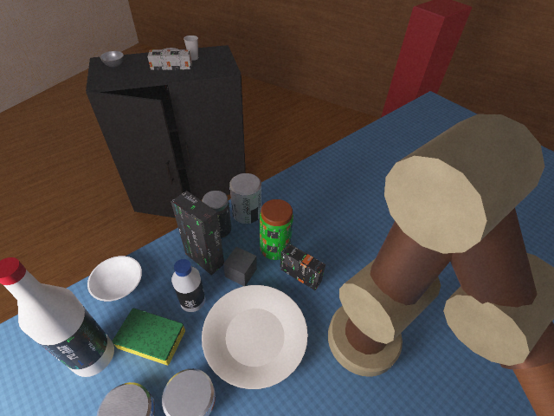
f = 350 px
the bottle at <188, 286> depth (from camera): 65 cm
the box at <199, 231>–the bottle at <188, 286> distance: 10 cm
pixel <301, 216> camera range: 90 cm
camera range to pixel <364, 329>: 55 cm
distance to pixel <519, 77> minus distance to the jar at <275, 228>: 150 cm
